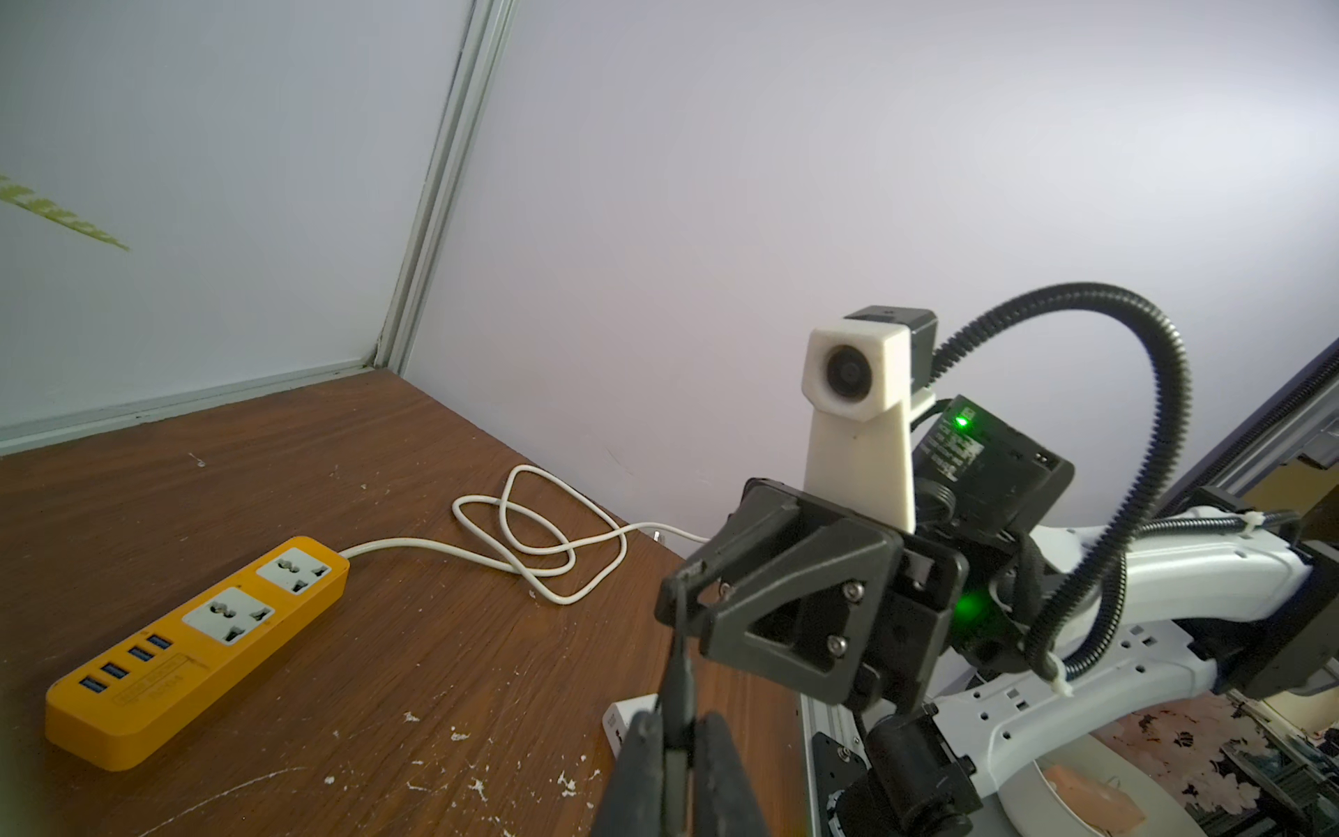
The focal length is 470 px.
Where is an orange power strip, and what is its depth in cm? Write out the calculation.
Location: (197, 644)
Endpoints: (173, 610), (224, 694)
Size in pixels = √((224 - 173)² + (694 - 610)²) = 98 px
Real size ≈ 5.8 cm
Distance from the camera = focal length × real size / size in pixels = 470 × 5.8 / 98 = 27.8 cm
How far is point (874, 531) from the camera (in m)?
0.171
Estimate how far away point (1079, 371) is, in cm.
55.0
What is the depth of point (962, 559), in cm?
17.0
